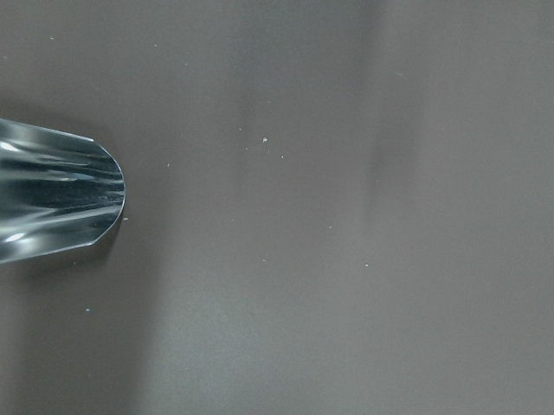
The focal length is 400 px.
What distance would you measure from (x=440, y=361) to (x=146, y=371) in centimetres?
22.6

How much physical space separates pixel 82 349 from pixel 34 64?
0.21 m

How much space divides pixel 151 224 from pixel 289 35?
0.17 metres

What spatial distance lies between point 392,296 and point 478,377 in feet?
0.32

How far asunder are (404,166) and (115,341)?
0.25m

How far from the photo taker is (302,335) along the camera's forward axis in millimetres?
304

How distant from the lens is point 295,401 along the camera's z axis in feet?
1.01

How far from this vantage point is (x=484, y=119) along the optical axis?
11.85 inches

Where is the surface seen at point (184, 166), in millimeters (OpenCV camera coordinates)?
(-67, -29, 288)

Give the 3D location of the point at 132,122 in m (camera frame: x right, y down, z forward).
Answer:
(-0.103, -0.059, 0.282)

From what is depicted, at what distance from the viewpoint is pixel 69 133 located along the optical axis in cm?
27.9

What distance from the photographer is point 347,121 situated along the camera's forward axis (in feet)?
0.96

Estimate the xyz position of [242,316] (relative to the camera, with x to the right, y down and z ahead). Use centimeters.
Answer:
(-2.6, 8.3, 30.0)

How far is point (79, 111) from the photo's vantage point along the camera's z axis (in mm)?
279

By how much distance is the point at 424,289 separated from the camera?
0.31 m

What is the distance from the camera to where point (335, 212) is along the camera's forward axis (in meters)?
0.30

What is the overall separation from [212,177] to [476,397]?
0.890ft

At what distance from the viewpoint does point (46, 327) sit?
11.40 inches
